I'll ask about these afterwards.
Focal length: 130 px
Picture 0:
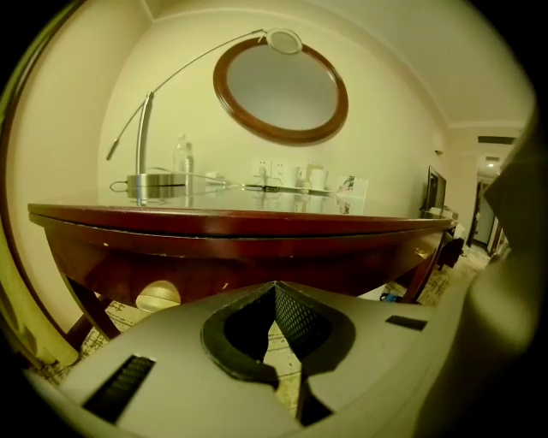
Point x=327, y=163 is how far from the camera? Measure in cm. 66.5 cm.
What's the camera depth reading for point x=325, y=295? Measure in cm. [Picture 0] 7.6 cm.
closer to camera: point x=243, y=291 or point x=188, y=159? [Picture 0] Point x=243, y=291.
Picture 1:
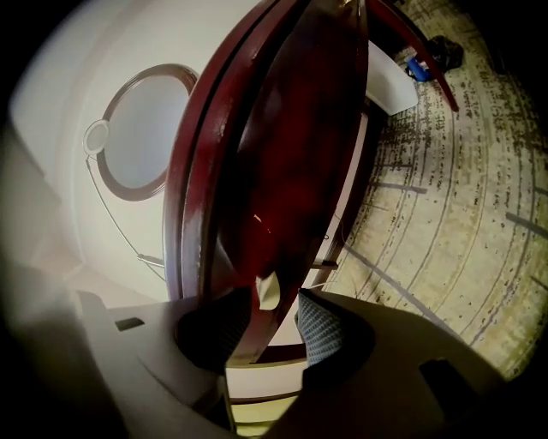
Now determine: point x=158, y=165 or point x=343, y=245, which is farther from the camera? Point x=343, y=245.
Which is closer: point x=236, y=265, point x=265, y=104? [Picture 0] Point x=236, y=265.
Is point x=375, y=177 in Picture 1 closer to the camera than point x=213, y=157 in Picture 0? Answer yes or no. No.
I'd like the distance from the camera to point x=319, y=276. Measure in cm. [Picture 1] 86.7 cm.
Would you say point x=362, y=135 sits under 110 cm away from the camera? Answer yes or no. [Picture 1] Yes.
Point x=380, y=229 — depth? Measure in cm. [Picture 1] 57.5 cm.
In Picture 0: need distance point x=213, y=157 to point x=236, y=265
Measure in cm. 60.8 cm.
